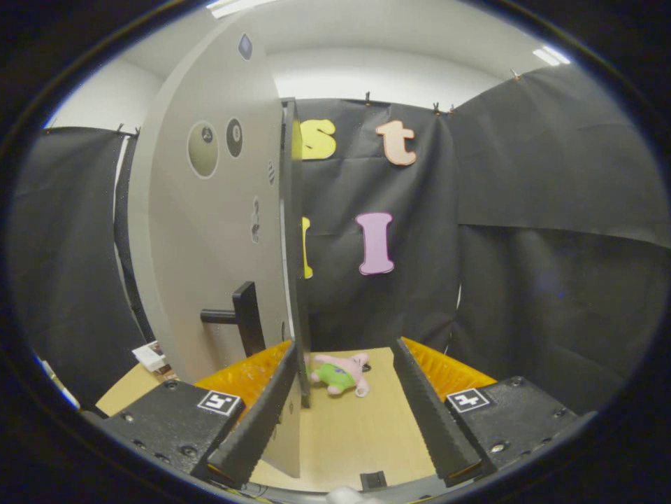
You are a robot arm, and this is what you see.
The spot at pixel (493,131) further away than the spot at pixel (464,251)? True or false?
false
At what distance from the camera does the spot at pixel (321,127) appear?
Estimated at 101.5 cm.
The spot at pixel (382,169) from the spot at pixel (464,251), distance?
My estimate is 65.8 cm.
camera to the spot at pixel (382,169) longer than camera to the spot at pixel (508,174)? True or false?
true
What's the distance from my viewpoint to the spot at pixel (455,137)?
Looks like 100.6 cm.
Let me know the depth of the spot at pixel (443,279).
114.9 cm or so.
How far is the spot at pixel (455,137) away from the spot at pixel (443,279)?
Just about 92.8 cm.
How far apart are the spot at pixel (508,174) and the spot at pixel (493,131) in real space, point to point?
Looks like 26.0 cm.
